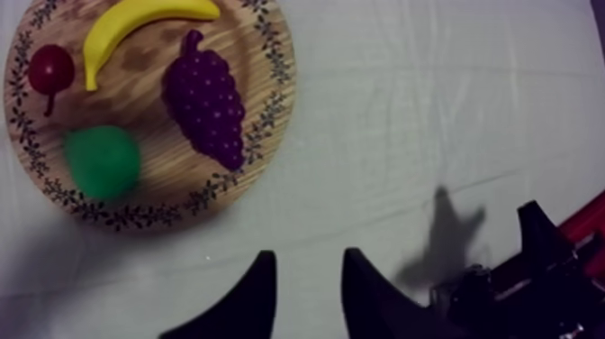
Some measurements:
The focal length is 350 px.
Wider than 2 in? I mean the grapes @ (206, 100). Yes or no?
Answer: Yes.
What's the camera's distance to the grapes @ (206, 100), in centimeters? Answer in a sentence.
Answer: The grapes @ (206, 100) appears at a camera distance of 31 cm.
